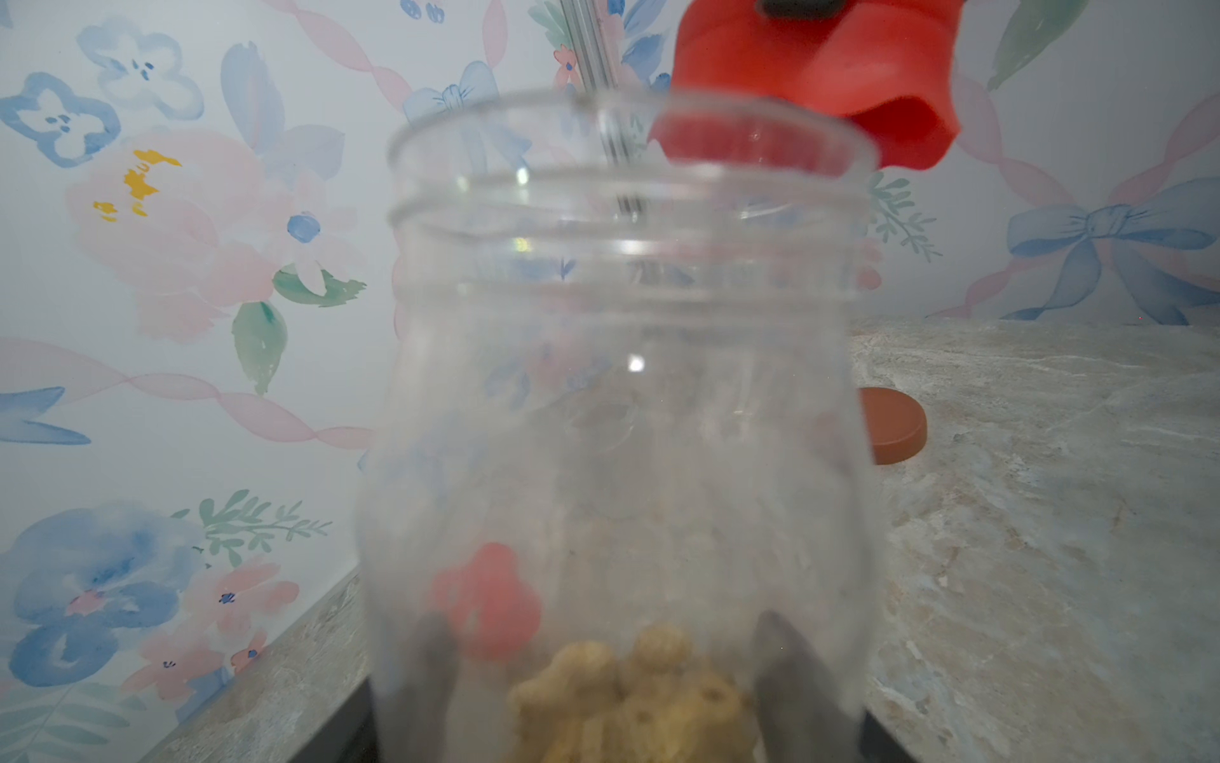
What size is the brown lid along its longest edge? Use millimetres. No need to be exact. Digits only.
69
